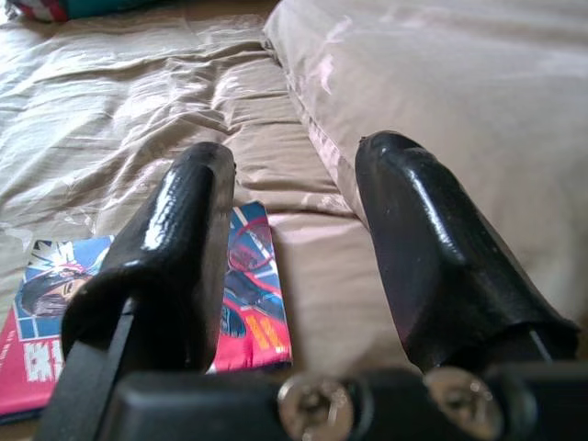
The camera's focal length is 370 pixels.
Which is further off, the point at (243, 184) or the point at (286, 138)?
point at (286, 138)
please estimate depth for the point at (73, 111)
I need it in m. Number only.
0.524
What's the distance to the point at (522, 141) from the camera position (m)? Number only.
0.238
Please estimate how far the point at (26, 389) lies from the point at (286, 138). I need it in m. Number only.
0.347
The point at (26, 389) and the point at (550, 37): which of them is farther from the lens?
point at (550, 37)
